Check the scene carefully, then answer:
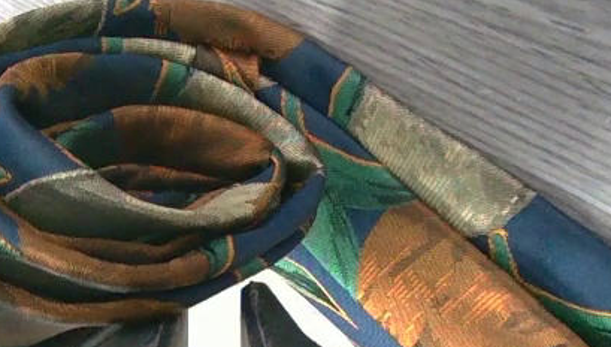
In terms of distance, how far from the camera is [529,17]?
11.2 centimetres

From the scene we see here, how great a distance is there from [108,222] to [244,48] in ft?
0.166

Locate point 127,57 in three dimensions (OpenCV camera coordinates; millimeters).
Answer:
(-33, -21, 116)

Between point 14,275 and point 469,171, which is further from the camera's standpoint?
point 469,171

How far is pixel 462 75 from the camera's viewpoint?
123 mm

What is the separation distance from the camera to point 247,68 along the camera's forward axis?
0.433 feet

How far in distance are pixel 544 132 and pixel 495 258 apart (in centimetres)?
2.6

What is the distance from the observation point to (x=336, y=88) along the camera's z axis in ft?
0.435

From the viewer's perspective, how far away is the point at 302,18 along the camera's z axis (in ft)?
0.437

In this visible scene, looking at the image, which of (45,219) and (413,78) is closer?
(45,219)

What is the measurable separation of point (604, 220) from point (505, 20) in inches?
1.62

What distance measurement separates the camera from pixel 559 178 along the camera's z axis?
124mm

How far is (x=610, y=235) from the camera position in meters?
0.125

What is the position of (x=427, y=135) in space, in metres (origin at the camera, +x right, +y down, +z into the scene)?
(0.023, -0.007, 0.130)

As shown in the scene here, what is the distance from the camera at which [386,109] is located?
0.131m

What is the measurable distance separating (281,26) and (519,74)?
46mm

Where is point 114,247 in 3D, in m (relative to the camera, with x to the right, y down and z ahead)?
(-0.031, 0.012, 0.101)

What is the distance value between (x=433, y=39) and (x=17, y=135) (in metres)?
0.074

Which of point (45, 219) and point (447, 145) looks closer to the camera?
point (45, 219)

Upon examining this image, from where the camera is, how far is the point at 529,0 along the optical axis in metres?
0.111
